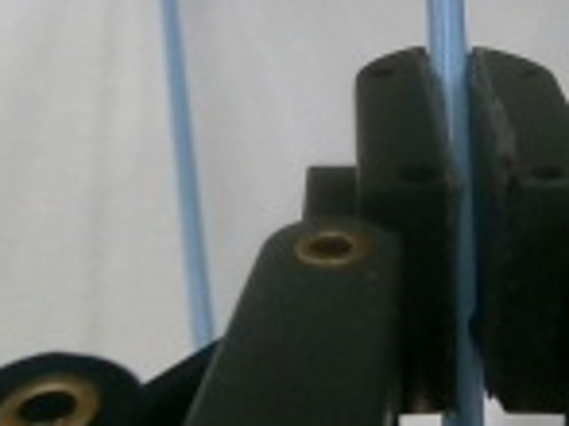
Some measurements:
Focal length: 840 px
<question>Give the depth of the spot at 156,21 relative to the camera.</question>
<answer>10.2 inches</answer>
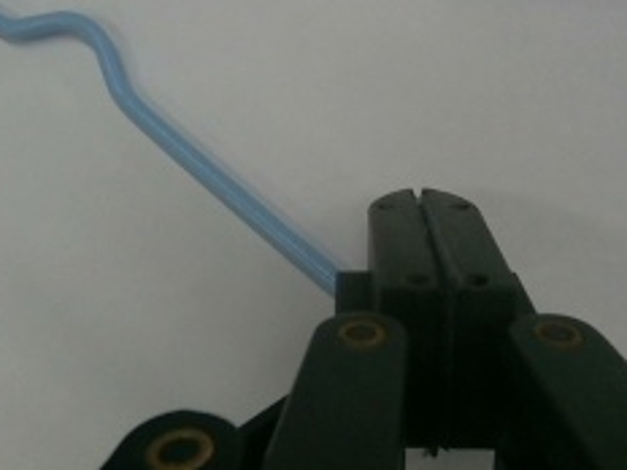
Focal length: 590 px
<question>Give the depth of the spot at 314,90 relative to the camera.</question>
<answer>4.8 inches</answer>
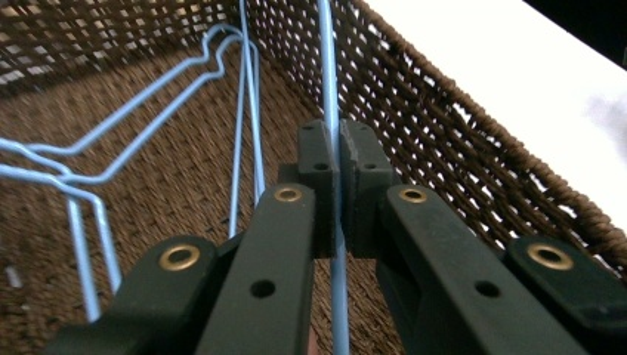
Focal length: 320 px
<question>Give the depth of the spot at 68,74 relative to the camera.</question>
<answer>10.4 inches</answer>
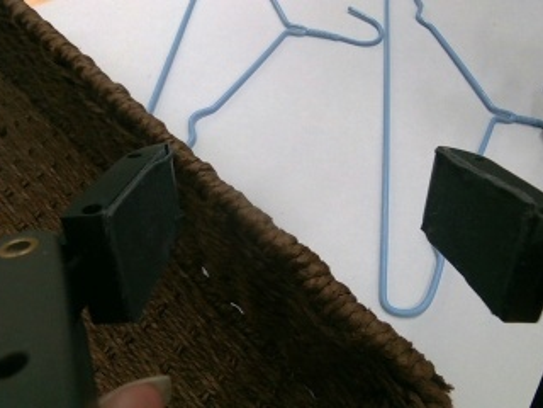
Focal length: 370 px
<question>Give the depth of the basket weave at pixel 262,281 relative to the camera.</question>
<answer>5.4 inches</answer>
